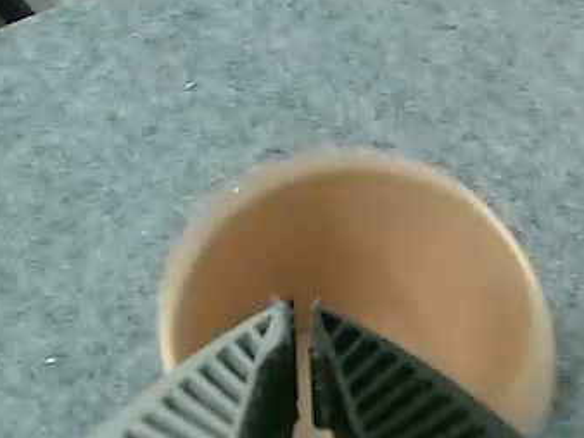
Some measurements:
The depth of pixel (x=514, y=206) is 26.6 cm.
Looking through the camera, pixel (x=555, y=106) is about 29.3 cm away.
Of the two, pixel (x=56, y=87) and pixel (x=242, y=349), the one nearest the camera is pixel (x=242, y=349).
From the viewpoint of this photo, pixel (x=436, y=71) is 29.8 cm away.
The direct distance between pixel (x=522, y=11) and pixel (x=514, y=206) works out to 10.1 cm.
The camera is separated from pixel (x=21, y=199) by 25.6 cm.
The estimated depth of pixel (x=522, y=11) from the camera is 31.9 cm.
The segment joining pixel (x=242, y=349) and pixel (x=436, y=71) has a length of 20.7 cm.
